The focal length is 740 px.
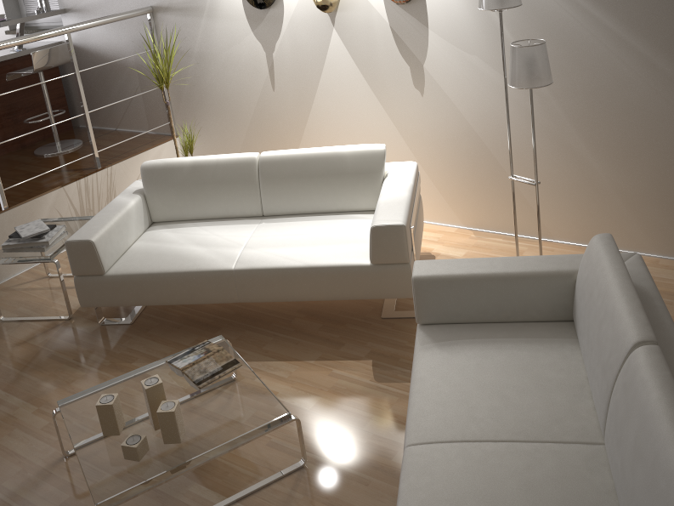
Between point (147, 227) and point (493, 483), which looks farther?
point (147, 227)

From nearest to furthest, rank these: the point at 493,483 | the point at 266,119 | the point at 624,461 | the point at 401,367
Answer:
the point at 624,461
the point at 493,483
the point at 401,367
the point at 266,119

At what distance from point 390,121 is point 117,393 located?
7.89 feet

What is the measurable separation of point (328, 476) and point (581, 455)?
3.33ft

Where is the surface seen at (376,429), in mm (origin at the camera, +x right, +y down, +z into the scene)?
(156, 694, 3163)

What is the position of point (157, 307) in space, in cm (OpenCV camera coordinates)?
(-102, 30, 432)

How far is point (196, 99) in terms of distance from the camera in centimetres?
561

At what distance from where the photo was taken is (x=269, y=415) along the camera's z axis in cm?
291

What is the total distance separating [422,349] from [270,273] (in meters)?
1.06

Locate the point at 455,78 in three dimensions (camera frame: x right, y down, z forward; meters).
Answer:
(0.70, -1.02, 4.29)

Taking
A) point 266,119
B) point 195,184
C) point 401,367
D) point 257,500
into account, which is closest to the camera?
point 257,500

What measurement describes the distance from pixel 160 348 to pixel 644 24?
293 cm

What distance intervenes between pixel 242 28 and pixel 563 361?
132 inches

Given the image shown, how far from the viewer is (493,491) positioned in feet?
7.33

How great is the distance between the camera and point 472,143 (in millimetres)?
4418

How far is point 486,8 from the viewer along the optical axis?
335cm

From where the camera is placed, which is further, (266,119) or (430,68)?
(266,119)

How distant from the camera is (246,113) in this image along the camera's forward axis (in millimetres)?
5369

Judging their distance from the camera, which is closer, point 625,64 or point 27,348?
point 625,64

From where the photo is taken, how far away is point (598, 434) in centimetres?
239

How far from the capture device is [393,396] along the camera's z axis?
3.33 metres

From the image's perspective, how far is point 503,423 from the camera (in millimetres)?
2478

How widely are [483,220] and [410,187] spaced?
0.89 metres
